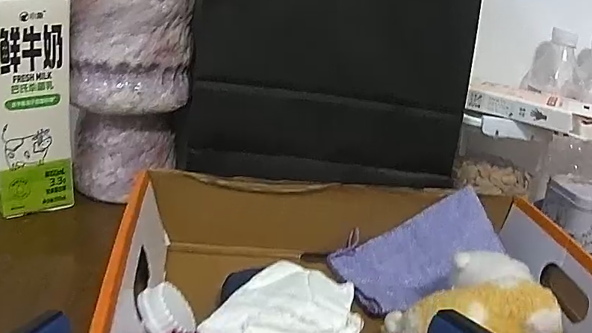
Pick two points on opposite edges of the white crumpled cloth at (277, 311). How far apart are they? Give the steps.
Actual size ≈ 8.3 cm
Edge pixels: (222, 303), (363, 325)
Size in pixels = √((363 - 222)² + (325 - 303)²) = 143 px
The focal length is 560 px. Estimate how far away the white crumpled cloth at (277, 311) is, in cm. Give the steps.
Depth = focal length · actual size / size in pixels = 560 · 8.3 / 143 = 32.5 cm
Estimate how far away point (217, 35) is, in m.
0.484
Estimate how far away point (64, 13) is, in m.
0.446
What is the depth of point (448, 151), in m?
0.508
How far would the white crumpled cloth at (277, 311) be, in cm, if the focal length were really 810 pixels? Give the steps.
Depth = focal length · actual size / size in pixels = 810 · 8.3 / 143 = 47.0 cm
